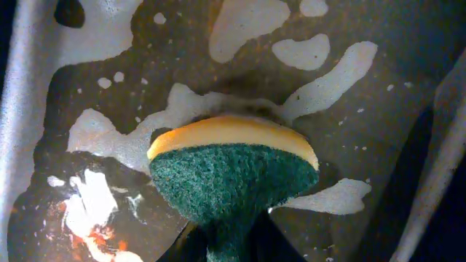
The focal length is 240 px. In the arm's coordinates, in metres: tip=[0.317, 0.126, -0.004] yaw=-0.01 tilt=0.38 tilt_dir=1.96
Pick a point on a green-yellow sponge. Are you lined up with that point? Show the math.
Green-yellow sponge: at (233, 171)
Going straight down, the gripper lands at: (232, 215)
Gap right in the image ≈ 0.003 m
Gap up in the image ≈ 0.024 m
Image right, in the arm's axes = (cos(yaw), sin(yaw)) = (cos(-0.01), sin(-0.01)) = (1.000, -0.010)
Image up, in the arm's axes = (-sin(yaw), cos(yaw)) = (0.010, 1.000)
Move = gap right × image right + gap up × image up = 0.003 × (1.000, -0.010) + 0.024 × (0.010, 1.000) = (0.003, 0.024) m
Target = tip + move = (0.317, 0.126) + (0.003, 0.024) = (0.320, 0.150) m
Length of the move = √(0.003² + 0.024²) = 0.024 m
Lined up (within 0.02 m)? 0.024 ≥ 0.02, so no
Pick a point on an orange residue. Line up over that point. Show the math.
Orange residue: at (94, 235)
Going straight down, the gripper lands at: (232, 215)
Gap right in the image ≈ -0.064 m
Gap up in the image ≈ -0.016 m
Image right, in the arm's axes = (cos(yaw), sin(yaw)) = (cos(-0.01), sin(-0.01)) = (1.000, -0.010)
Image up, in the arm's axes = (-sin(yaw), cos(yaw)) = (0.010, 1.000)
Move = gap right × image right + gap up × image up = -0.064 × (1.000, -0.010) + (-0.016) × (0.010, 1.000) = (-0.064, -0.015) m
Target = tip + move = (0.317, 0.126) + (-0.064, -0.015) = (0.253, 0.111) m
Length of the move = √((-0.064)² + (-0.015)²) = 0.066 m
Lined up before the move (within 0.02 m)? 0.066 ≥ 0.02, so no
